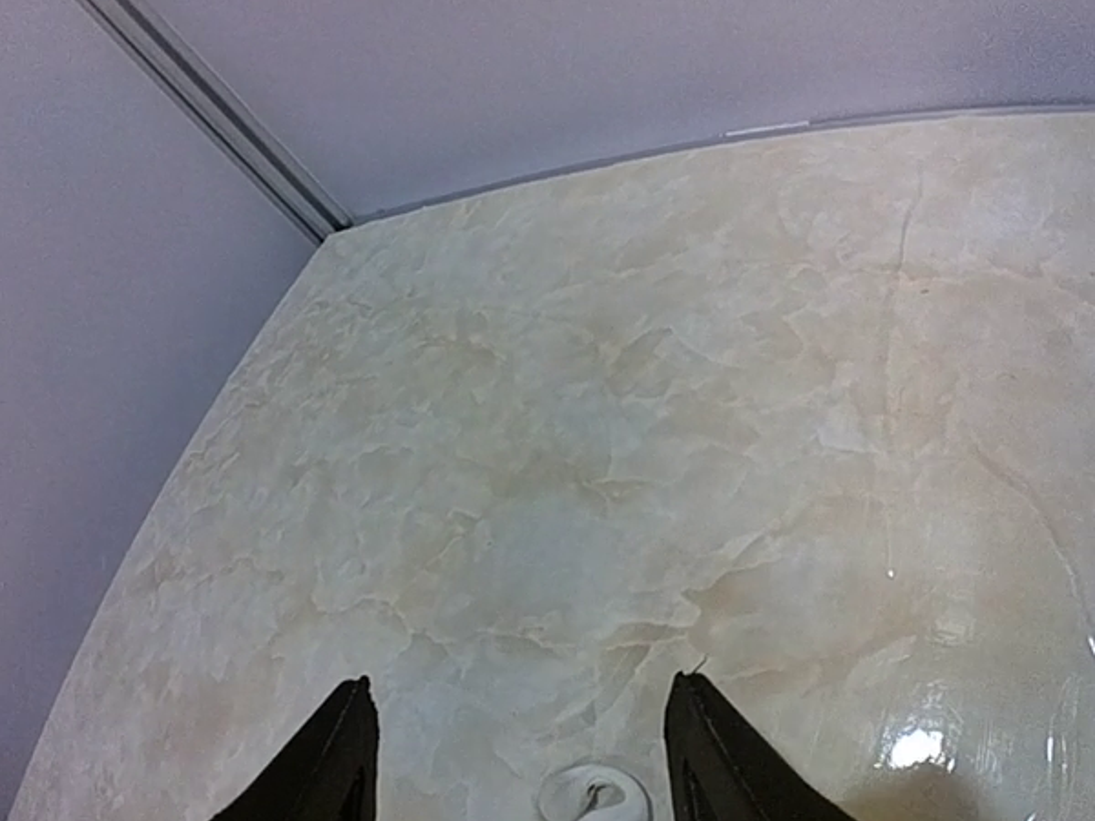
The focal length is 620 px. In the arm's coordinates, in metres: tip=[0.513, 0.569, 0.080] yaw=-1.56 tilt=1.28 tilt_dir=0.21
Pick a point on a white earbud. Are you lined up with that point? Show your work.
White earbud: at (594, 798)
Where the gripper would land if it went straight down: (665, 756)
Error right in the picture ~ -0.020 m
Error up in the picture ~ -0.008 m
Picture right, in the arm's axes = (cos(yaw), sin(yaw)) = (cos(-1.56), sin(-1.56)) = (0.011, -1.000)
Picture up, in the arm's axes = (-sin(yaw), cos(yaw)) = (1.000, 0.011)
Move = error right * picture right + error up * picture up = -0.020 * (0.011, -1.000) + (-0.008) * (1.000, 0.011) = (-0.008, 0.020) m
Target = tip + move = (0.513, 0.569) + (-0.008, 0.020) = (0.505, 0.589) m
Length of the move = sqrt((-0.008)**2 + 0.020**2) = 0.022 m
Lined up (within 0.02 m)? 0.022 >= 0.02, so no
